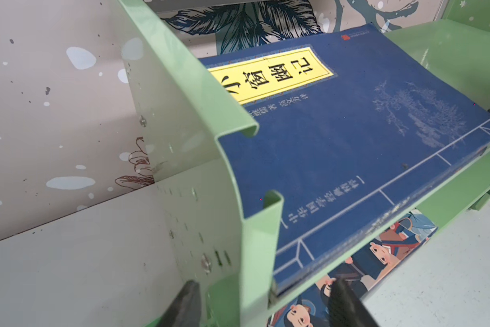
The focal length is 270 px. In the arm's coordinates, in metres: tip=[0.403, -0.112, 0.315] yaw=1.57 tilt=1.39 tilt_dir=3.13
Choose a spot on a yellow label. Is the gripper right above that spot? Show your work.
Yellow label: pixel (261, 77)
Spot straight below the gripper: (261, 291)
Gap right in the picture ≈ 0.000 m
Gap up in the picture ≈ 0.113 m
Picture right, in the arm's axes = (cos(yaw), sin(yaw)) = (cos(1.57), sin(1.57)) = (0.001, 1.000)
Picture up, in the arm's axes = (-sin(yaw), cos(yaw)) = (-1.000, 0.001)
Move = gap right × picture right + gap up × picture up = 0.000 × (0.001, 1.000) + 0.113 × (-1.000, 0.001) = (-0.113, 0.000) m
Target = tip + move = (0.403, -0.112) + (-0.113, 0.000) = (0.290, -0.112) m
Distance to move = √((-0.113)² + 0.000²) = 0.113 m
Lined up (within 0.02 m)? 0.113 ≥ 0.02, so no
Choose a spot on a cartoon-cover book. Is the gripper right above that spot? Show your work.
Cartoon-cover book: pixel (298, 325)
Spot straight below the gripper: (261, 291)
Gap right in the picture ≈ 0.035 m
Gap up in the picture ≈ 0.044 m (measured in the arm's xy plane; from this camera angle, the point appears below the landing spot)
Picture right, in the arm's axes = (cos(yaw), sin(yaw)) = (cos(1.57), sin(1.57)) = (0.001, 1.000)
Picture up, in the arm's axes = (-sin(yaw), cos(yaw)) = (-1.000, 0.001)
Move = gap right × picture right + gap up × picture up = 0.035 × (0.001, 1.000) + 0.044 × (-1.000, 0.001) = (-0.044, 0.035) m
Target = tip + move = (0.403, -0.112) + (-0.044, 0.035) = (0.359, -0.077) m
Distance to move = √((-0.044)² + 0.035²) = 0.056 m
Lined up (within 0.02 m)? 0.056 ≥ 0.02, so no
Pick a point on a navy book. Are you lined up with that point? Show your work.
Navy book: pixel (369, 130)
Spot straight below the gripper: (261, 291)
Gap right in the picture ≈ 0.063 m
Gap up in the picture ≈ 0.080 m
Picture right, in the arm's axes = (cos(yaw), sin(yaw)) = (cos(1.57), sin(1.57)) = (0.001, 1.000)
Picture up, in the arm's axes = (-sin(yaw), cos(yaw)) = (-1.000, 0.001)
Move = gap right × picture right + gap up × picture up = 0.063 × (0.001, 1.000) + 0.080 × (-1.000, 0.001) = (-0.080, 0.063) m
Target = tip + move = (0.403, -0.112) + (-0.080, 0.063) = (0.323, -0.049) m
Distance to move = √((-0.080)² + 0.063²) = 0.102 m
Lined up (within 0.02 m)? 0.102 ≥ 0.02, so no
